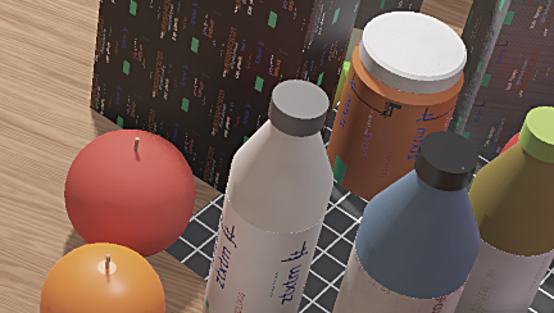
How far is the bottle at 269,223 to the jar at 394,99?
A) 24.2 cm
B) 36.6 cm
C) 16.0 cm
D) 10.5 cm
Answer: C
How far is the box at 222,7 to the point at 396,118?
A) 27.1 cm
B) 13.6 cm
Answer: B
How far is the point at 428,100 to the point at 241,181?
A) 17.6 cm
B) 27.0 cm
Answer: A
